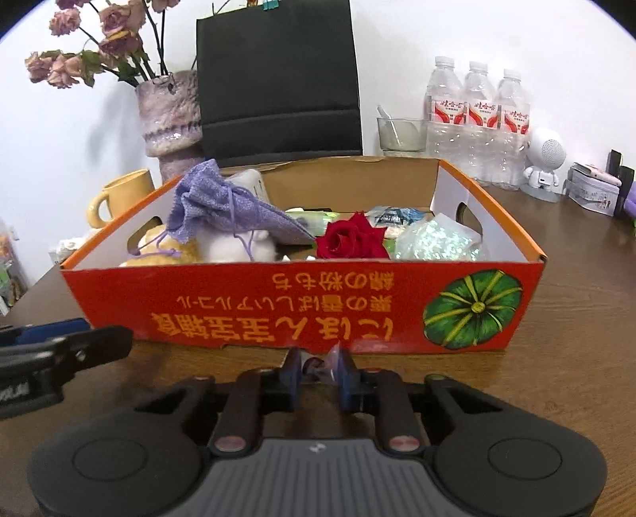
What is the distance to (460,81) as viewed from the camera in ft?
1.24

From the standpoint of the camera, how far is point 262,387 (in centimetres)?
8.8

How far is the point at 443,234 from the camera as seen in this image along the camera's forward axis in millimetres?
178

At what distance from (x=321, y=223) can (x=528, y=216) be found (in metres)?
0.32

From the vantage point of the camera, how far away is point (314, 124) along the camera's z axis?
38.2 cm

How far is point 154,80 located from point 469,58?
0.54 metres

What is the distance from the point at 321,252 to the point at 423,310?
0.09 m

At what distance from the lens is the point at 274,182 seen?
1.106 feet

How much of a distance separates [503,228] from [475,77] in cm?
38.1

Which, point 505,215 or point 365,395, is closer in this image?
point 365,395

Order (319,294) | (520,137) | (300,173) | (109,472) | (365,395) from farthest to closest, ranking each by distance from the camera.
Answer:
(520,137)
(300,173)
(319,294)
(365,395)
(109,472)

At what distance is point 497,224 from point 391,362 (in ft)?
0.40

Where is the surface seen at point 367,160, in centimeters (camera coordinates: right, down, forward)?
(5.5, -14.4, 31.1)

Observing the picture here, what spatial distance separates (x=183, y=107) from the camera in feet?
1.31

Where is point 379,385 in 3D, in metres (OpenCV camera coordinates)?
(0.019, 0.030, 0.087)

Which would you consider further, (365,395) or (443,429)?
(365,395)

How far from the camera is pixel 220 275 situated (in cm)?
14.5

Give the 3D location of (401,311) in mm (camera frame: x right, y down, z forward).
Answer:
(43, 12, 149)

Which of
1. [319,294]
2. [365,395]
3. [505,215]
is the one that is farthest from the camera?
[505,215]

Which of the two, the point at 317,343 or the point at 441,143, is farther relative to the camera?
the point at 441,143

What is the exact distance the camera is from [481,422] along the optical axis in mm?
58

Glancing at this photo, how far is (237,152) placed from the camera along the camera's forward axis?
42.4 centimetres

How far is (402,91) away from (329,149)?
0.19 meters
